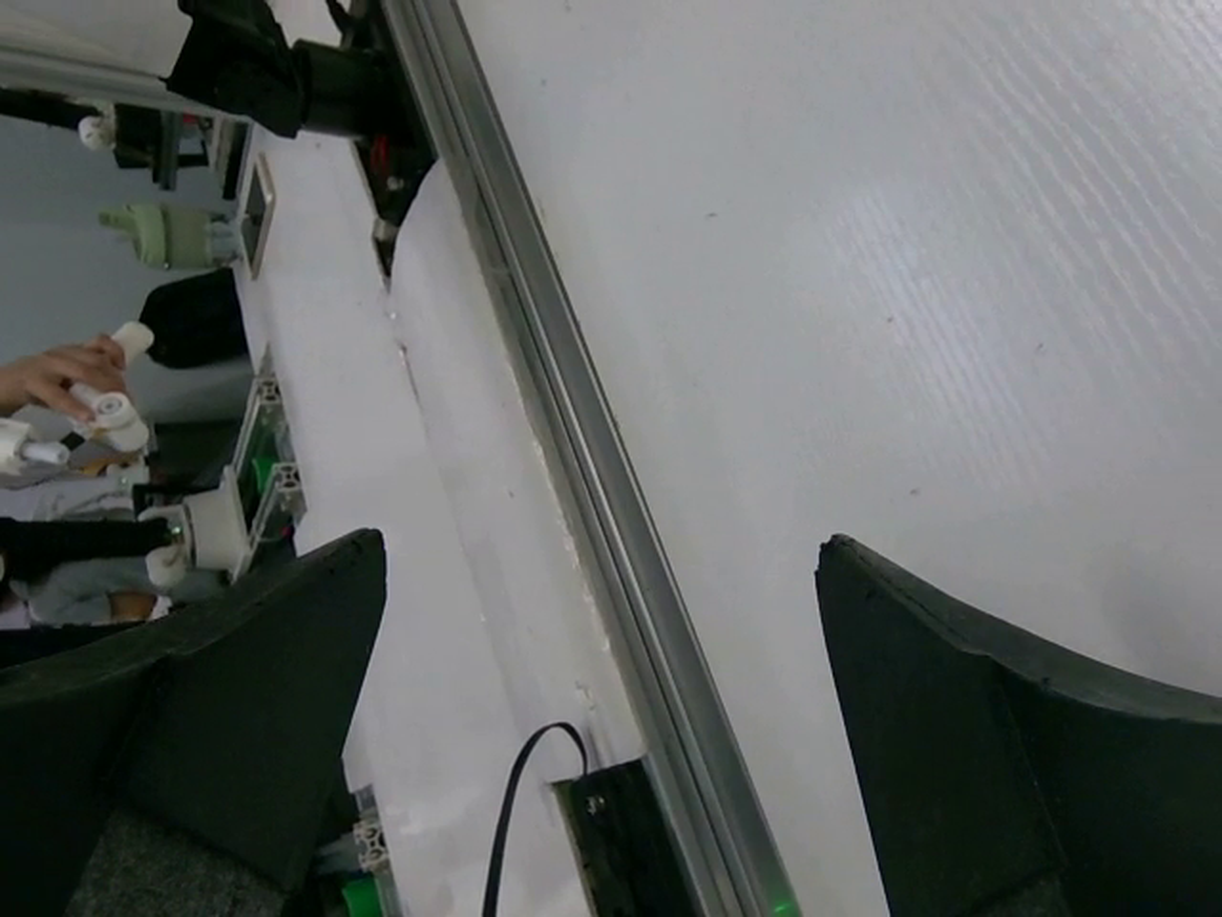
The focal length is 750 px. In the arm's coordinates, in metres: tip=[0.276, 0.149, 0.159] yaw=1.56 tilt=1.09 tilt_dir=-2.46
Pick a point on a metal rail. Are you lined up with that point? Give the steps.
Metal rail: pixel (701, 782)
Where the gripper would land if lowered vertically: (967, 478)
Error right in the picture ≈ -0.127 m
Error up in the picture ≈ -0.166 m
Picture right, in the arm's axes = (cos(yaw), sin(yaw)) = (cos(1.56), sin(1.56)) = (0.011, 1.000)
Picture up, in the arm's axes = (-sin(yaw), cos(yaw)) = (-1.000, 0.011)
Move = error right × picture right + error up × picture up = -0.127 × (0.011, 1.000) + (-0.166) × (-1.000, 0.011) = (0.165, -0.129) m
Goal = tip + move = (0.276, 0.149) + (0.165, -0.129) = (0.441, 0.020) m
Length of the move = √(0.165² + (-0.129)²) = 0.209 m
Lined up (within 0.02 m)? 0.209 ≥ 0.02, so no
